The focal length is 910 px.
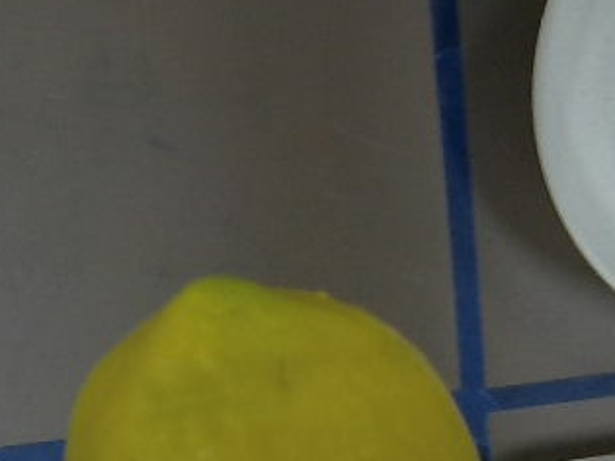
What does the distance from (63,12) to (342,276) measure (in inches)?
5.57

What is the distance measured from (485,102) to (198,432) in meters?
0.247

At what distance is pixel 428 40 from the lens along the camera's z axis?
0.333 meters

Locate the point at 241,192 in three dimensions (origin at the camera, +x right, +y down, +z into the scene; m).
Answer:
(-0.025, -0.014, 0.335)

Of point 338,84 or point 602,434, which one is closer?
point 338,84

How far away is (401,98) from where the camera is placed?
1.105ft

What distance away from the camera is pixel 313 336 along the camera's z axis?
13.1 cm

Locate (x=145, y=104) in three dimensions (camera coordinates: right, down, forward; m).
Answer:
(-0.058, -0.045, 0.322)

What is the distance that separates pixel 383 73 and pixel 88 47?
10.7 cm

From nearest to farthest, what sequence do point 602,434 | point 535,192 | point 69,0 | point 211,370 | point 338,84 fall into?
point 211,370 → point 69,0 → point 338,84 → point 535,192 → point 602,434

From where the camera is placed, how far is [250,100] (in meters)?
0.328

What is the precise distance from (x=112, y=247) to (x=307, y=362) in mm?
217

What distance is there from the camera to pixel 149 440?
0.121 metres

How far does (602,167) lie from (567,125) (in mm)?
22

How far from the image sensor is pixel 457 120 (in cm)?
34.2

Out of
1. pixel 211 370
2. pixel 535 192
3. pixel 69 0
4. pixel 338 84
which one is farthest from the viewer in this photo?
pixel 535 192

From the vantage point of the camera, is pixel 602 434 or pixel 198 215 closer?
pixel 198 215

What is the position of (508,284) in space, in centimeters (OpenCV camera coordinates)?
(7.6, 2.0, 36.0)

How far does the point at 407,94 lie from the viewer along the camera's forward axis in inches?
13.26

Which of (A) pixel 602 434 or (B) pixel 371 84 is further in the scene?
(A) pixel 602 434

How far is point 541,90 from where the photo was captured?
1.039ft

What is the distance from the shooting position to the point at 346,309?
0.466ft

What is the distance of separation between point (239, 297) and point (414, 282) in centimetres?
22.7
